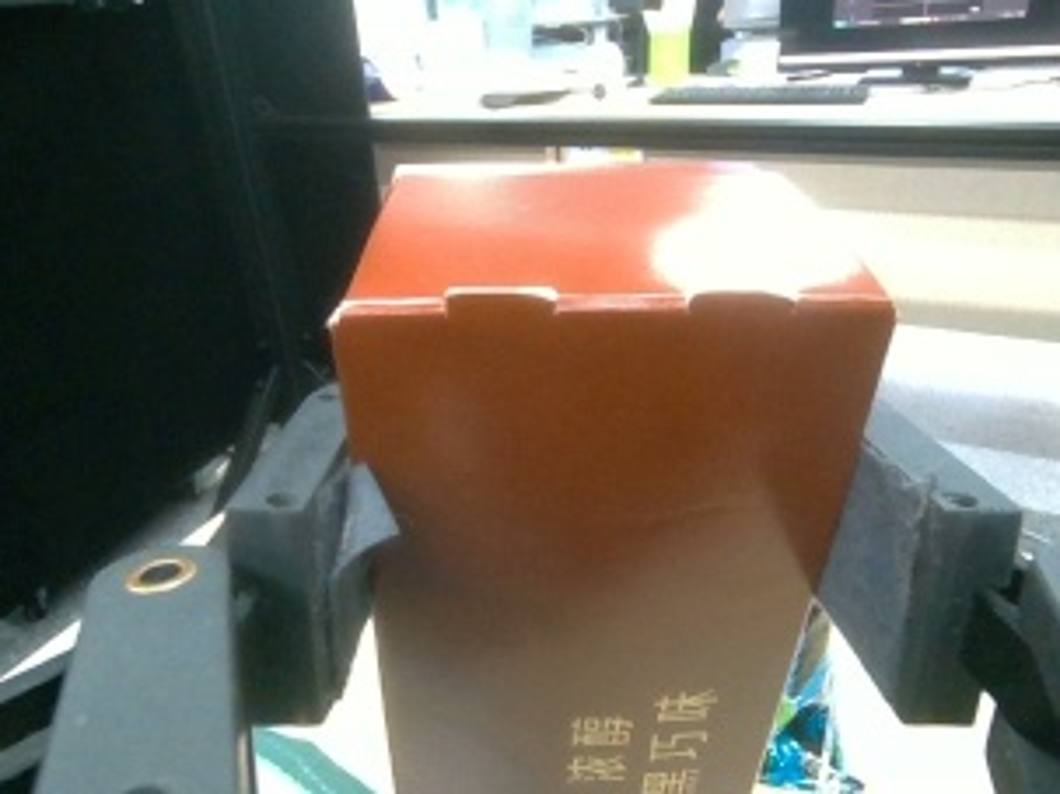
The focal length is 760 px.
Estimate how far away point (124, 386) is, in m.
1.372
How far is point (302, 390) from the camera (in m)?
1.613
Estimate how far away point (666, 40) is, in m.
1.820
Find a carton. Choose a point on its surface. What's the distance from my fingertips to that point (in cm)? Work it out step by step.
Where the fingertips would meet: at (577, 420), depth ≈ 11.2 cm
Carton: at (617, 390), depth ≈ 7.5 cm
Forward = object depth − fingertip depth = 7.5 − 11.2 = -3.7 cm
Right of the fingertips ≈ 0.1 cm
Down from the fingertips ≈ -0.5 cm
Distance = √(forward² + right² + down²) = √((-3.7)² + 0.1² + (-0.5)²) = 3.7 cm
